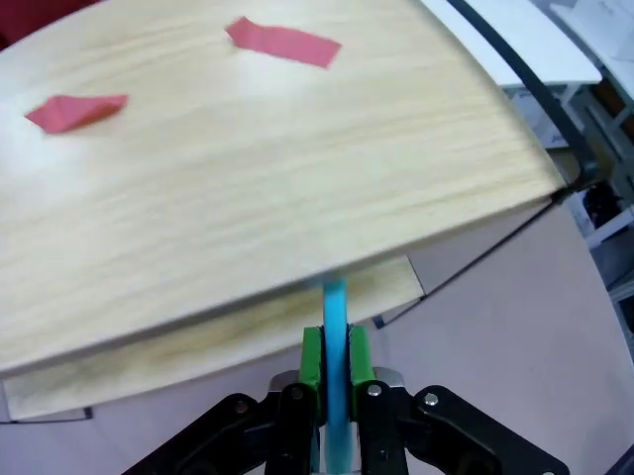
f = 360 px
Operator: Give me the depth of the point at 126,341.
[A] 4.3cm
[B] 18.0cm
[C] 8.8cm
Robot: C
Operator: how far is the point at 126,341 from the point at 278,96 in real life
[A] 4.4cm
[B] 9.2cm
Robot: B
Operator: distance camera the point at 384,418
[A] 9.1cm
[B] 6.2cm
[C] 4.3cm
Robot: A
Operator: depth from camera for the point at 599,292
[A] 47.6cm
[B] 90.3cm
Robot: A
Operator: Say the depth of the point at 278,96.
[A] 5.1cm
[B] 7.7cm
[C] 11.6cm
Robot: C
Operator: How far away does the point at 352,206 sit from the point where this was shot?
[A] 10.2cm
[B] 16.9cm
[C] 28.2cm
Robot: A
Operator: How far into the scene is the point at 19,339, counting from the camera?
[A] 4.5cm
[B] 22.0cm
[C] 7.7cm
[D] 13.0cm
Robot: C
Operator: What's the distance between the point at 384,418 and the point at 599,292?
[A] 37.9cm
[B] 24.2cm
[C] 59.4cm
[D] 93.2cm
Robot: C
